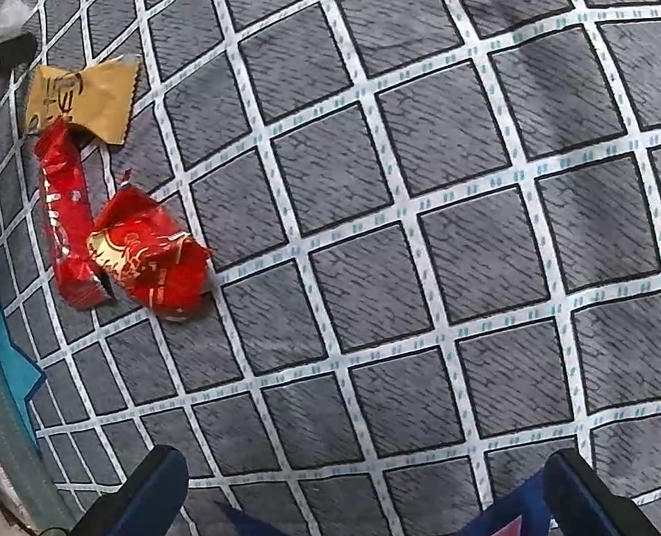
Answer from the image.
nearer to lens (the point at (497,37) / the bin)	Not found
tan wrapper pixel	(85,102)
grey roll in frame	No
red stick pack (x, y)	(67,220)
